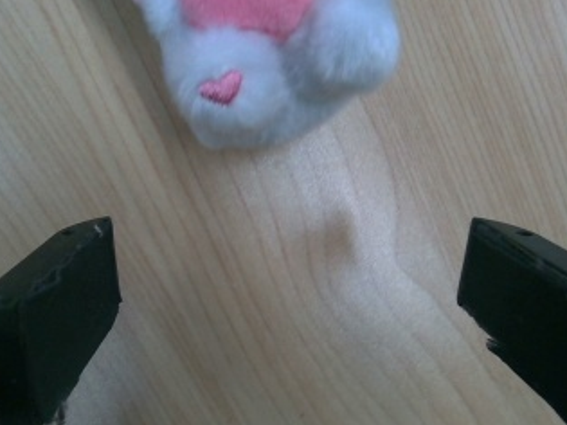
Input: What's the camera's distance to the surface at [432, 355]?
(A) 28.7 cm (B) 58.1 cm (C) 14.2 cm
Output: (C)
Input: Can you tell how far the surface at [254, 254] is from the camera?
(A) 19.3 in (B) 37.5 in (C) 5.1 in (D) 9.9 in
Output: (C)
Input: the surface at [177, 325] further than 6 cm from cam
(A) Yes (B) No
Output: (A)
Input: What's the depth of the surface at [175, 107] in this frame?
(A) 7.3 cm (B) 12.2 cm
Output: (B)
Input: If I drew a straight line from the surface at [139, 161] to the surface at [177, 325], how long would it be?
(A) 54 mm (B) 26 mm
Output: (A)
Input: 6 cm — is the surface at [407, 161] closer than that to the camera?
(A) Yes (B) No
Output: (B)
